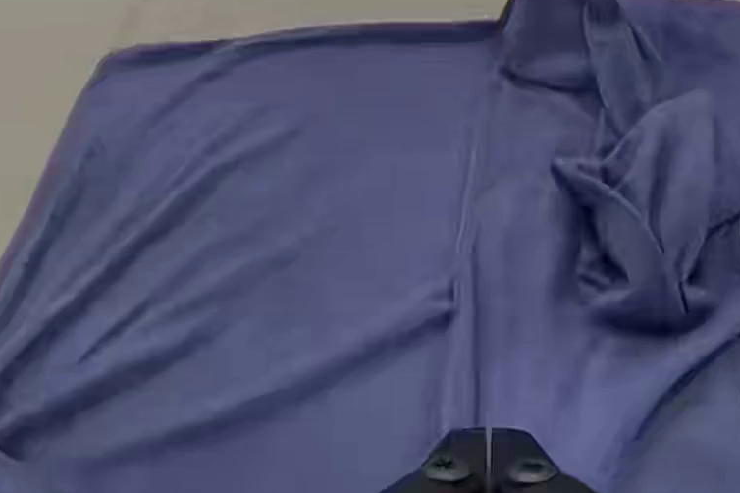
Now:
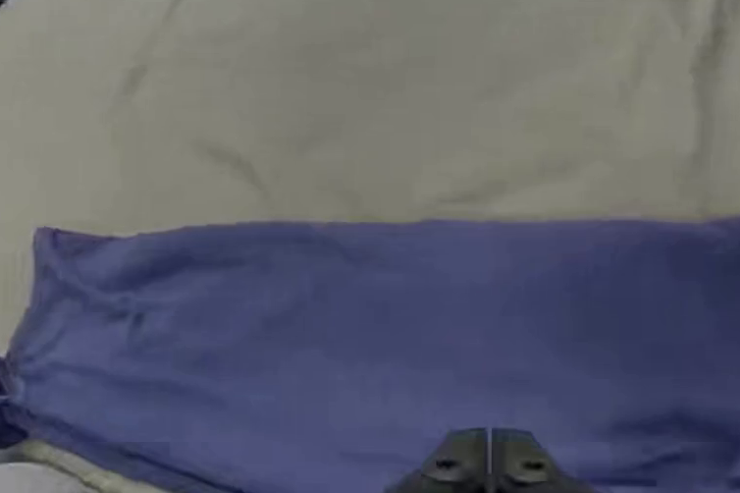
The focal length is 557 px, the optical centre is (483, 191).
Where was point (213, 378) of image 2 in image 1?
[171, 457]
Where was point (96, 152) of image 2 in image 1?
[64, 138]
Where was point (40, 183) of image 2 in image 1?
[4, 165]
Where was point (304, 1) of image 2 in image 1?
out of view
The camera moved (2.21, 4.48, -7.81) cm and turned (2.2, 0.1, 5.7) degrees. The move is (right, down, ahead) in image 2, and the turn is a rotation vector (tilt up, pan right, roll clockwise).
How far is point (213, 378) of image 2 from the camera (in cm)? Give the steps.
Same point in image 1: (171, 457)
Lens distortion: too large to triangulate
Depth ~ 30.9 cm
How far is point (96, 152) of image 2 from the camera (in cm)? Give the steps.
Same point in image 1: (64, 138)
Lens distortion: too large to triangulate
Depth ~ 47.6 cm
